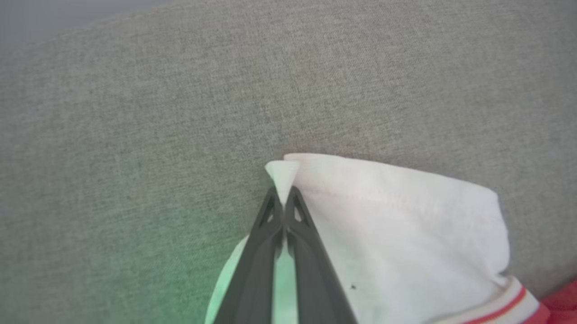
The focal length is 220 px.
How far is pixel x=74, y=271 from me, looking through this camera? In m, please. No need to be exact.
Looks like 0.09 metres.

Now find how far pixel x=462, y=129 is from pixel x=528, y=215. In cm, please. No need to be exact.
roughly 6 centimetres

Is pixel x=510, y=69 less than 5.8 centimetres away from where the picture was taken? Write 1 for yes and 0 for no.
0

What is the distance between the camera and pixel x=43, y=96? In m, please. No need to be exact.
It's about 0.10 metres away.

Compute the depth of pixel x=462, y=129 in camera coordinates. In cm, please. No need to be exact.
The depth is 11 centimetres.

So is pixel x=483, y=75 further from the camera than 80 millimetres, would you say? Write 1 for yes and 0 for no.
1

